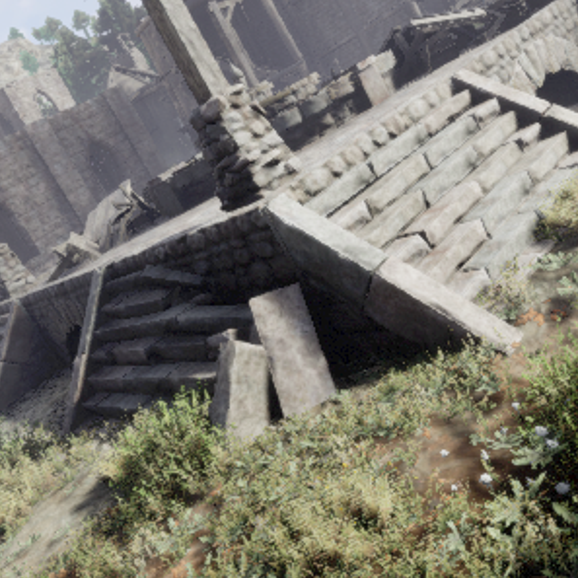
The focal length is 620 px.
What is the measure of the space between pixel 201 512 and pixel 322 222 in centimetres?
260

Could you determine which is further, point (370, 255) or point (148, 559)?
point (370, 255)

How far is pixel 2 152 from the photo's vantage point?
29.5m

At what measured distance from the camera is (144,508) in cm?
510

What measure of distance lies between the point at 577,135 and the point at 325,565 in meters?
5.83

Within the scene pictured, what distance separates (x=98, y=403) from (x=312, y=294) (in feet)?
11.4

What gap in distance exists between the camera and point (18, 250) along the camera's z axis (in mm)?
30613

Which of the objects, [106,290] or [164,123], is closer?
[106,290]

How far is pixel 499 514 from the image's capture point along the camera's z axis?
3273 millimetres

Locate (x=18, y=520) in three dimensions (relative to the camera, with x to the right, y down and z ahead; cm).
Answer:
(-271, 228, 621)

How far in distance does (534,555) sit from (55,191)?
31.6m

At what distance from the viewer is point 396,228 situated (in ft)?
19.4

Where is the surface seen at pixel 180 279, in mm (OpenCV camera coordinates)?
(-1280, -137, 7131)

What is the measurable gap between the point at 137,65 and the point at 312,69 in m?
52.4

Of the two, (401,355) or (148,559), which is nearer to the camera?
(148,559)

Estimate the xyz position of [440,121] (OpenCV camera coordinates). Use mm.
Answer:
(1758, -1993, 7329)

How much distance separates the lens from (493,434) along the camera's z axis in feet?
13.2

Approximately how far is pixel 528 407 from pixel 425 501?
39.8 inches

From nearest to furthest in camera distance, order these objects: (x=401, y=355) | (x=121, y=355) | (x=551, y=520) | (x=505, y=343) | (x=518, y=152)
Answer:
(x=551, y=520) < (x=505, y=343) < (x=401, y=355) < (x=518, y=152) < (x=121, y=355)

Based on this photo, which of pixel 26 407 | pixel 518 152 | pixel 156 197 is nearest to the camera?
pixel 518 152

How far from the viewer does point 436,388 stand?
4673 millimetres

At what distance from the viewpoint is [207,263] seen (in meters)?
6.75

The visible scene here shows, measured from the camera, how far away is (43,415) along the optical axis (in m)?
9.59
